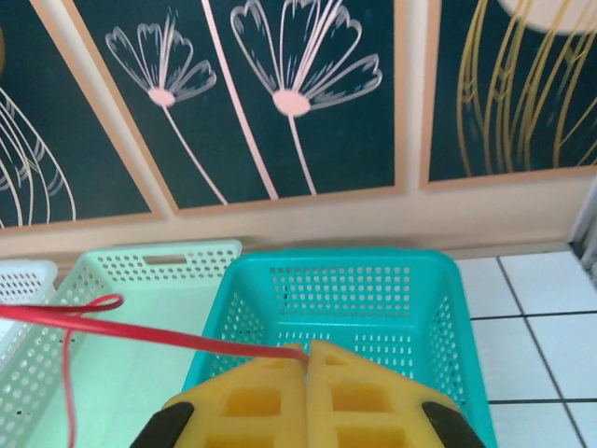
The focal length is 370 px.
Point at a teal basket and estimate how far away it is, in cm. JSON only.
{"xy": [390, 305], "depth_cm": 44.8}
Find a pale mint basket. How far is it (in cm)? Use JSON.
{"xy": [169, 282], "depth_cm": 56.6}
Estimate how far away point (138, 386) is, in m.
0.462
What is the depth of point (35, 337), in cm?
45.5
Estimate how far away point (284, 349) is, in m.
0.085
